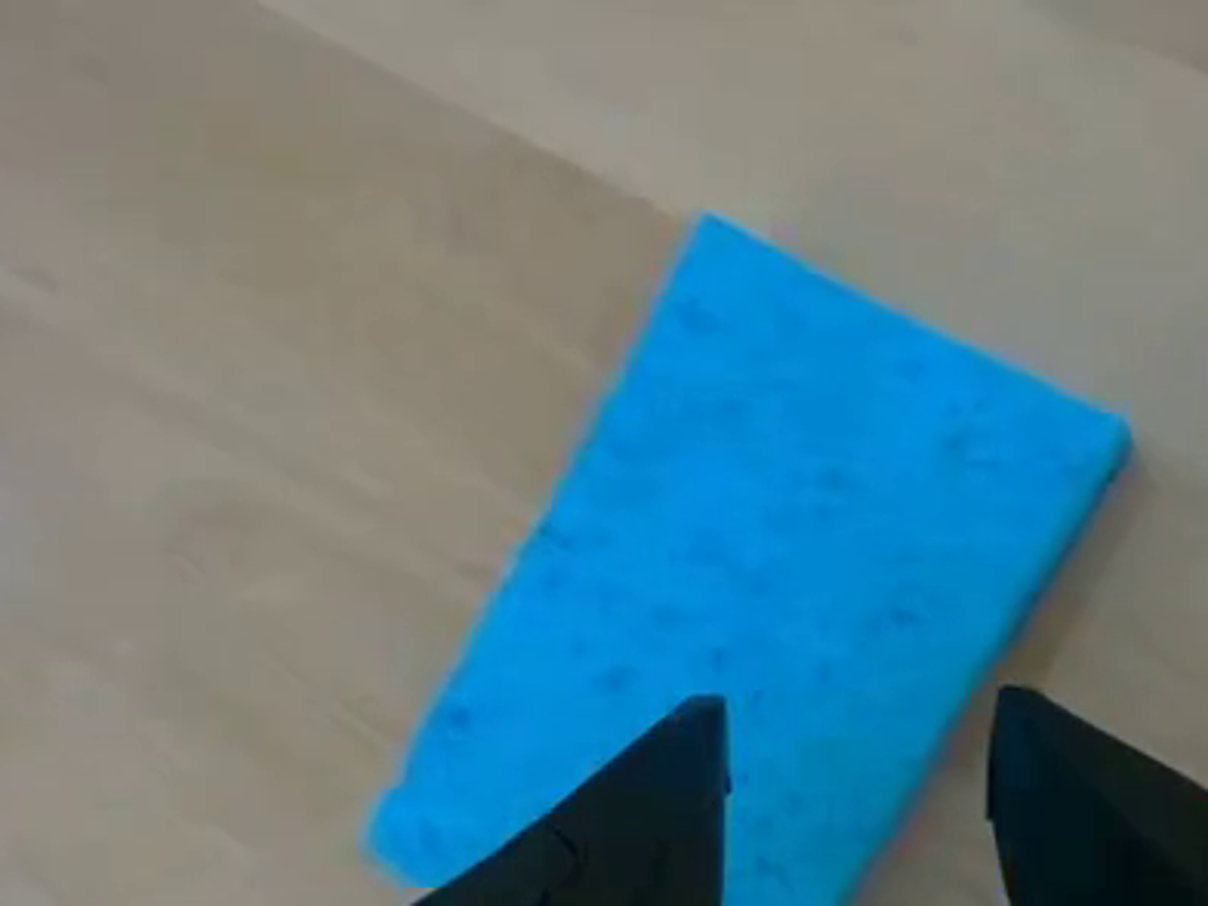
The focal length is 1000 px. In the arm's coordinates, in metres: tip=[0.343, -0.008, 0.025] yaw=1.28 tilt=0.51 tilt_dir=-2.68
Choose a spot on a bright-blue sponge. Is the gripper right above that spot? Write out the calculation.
Bright-blue sponge: at (827, 494)
Where the gripper would land: (879, 712)
Offset right in the image ≈ -0.007 m
Offset up in the image ≈ 0.026 m
Image right, in the arm's axes = (cos(yaw), sin(yaw)) = (cos(1.28), sin(1.28)) = (0.287, 0.958)
Image up, in the arm's axes = (-sin(yaw), cos(yaw)) = (-0.958, 0.287)
Move = offset right · image right + offset up · image up = -0.007 · (0.287, 0.958) + 0.026 · (-0.958, 0.287) = (-0.027, 0.001) m
Target = tip + move = (0.343, -0.008) + (-0.027, 0.001) = (0.316, -0.007) m
Distance to move = √((-0.027)² + 0.001²) = 0.027 m
Lined up (within 0.02 m)? 0.027 ≥ 0.02, so no
